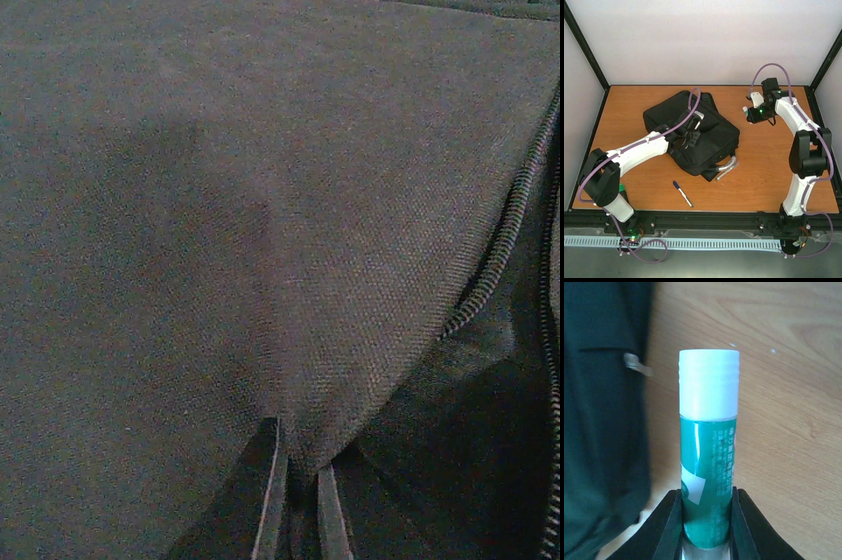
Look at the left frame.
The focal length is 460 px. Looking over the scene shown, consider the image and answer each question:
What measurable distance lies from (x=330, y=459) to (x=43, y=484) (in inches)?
3.46

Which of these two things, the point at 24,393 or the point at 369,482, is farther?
the point at 24,393

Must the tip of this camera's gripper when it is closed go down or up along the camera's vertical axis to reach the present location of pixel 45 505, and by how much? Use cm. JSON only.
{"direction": "down", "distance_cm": 2.4}

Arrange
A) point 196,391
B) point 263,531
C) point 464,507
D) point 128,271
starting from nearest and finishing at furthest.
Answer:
1. point 263,531
2. point 464,507
3. point 196,391
4. point 128,271

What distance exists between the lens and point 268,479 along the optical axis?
0.222 ft

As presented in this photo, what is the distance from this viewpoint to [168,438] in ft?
0.407

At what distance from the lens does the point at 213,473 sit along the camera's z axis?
115 mm

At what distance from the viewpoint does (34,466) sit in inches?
4.98

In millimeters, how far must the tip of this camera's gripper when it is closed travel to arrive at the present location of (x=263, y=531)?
40

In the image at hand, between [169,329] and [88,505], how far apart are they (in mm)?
57

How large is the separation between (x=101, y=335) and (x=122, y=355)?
1.2 centimetres

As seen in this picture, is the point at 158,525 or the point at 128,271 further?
the point at 128,271

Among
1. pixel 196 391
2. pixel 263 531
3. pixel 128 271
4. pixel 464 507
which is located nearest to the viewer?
pixel 263 531

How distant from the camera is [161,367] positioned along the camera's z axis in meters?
0.147

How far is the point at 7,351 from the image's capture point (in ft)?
0.500

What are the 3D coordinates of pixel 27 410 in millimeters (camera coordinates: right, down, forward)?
(-75, 39, 138)

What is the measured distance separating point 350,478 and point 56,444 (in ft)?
0.321

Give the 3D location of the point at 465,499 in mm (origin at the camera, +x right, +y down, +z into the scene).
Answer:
(42, 50, 101)

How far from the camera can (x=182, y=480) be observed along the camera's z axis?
116 mm

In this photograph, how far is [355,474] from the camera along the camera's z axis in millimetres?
68

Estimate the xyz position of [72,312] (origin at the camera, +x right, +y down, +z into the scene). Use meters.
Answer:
(-0.073, 0.011, 0.164)

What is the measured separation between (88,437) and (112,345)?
0.034 m

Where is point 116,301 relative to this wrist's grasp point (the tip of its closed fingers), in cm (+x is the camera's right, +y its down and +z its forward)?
(-6.4, -2.7, 7.1)

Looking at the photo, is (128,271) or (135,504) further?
(128,271)

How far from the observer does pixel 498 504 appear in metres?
0.099

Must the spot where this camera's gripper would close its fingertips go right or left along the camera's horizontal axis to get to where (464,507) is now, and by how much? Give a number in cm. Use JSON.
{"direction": "right", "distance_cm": 3.6}

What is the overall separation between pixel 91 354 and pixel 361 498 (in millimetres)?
118
